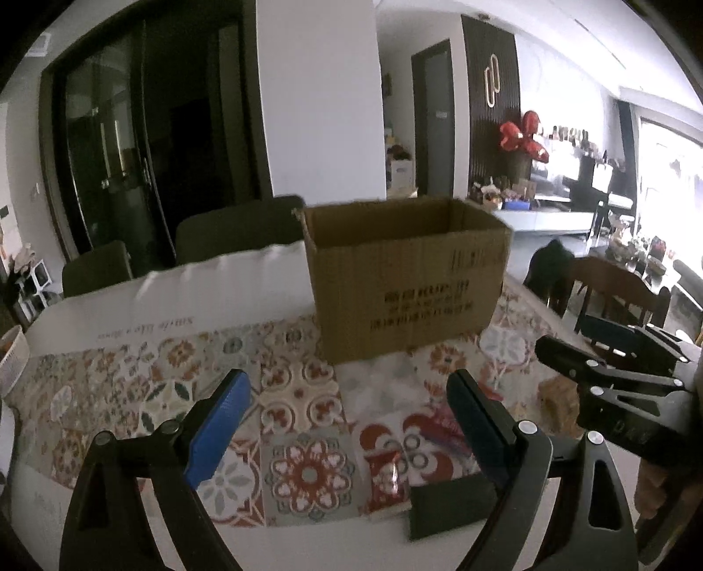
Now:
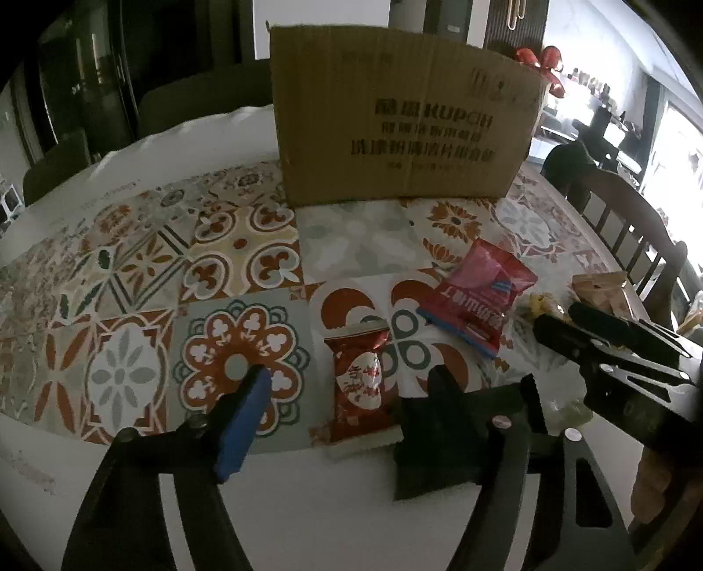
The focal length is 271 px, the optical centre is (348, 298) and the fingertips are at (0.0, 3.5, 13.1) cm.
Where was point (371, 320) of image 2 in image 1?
[390, 444]
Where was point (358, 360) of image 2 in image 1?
[383, 468]
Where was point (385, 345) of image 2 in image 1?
[399, 457]
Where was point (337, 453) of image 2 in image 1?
[374, 518]
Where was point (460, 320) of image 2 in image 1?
[447, 436]
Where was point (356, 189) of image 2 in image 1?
[375, 349]
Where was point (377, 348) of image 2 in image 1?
[395, 461]
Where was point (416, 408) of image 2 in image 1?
[420, 491]
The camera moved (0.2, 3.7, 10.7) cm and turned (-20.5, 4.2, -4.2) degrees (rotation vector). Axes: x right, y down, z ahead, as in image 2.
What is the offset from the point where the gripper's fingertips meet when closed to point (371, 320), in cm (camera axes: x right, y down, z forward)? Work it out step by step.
Match in image 1: (390, 444)
Lens distortion: too large to triangulate
Estimated depth ≈ 15.9 cm
Right of the camera = (x - centre x) × depth / focal length = (371 - 348) × 15.9 / 271 = 1.3 cm
Down from the camera = (y - centre y) × depth / focal length = (320 - 298) × 15.9 / 271 = 1.3 cm
From the fingertips = (right, down, depth) - fingertips = (1.3, 1.3, 15.9) - (0.0, 3.5, 13.1) = (1.3, -2.2, 2.8) cm
Between the fingers? no
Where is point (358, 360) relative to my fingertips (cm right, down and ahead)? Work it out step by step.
Match in image 1: (383, 468)
Lens distortion: too large to triangulate
Estimated depth ≈ 12.5 cm
Right of the camera = (x - centre x) × depth / focal length = (358 - 348) × 12.5 / 271 = 0.5 cm
Down from the camera = (y - centre y) × depth / focal length = (360 - 298) × 12.5 / 271 = 2.9 cm
From the fingertips = (right, down, depth) - fingertips = (0.5, 2.9, 12.5) - (0.0, 3.5, 13.1) = (0.5, -0.6, -0.6) cm
Between the fingers? yes
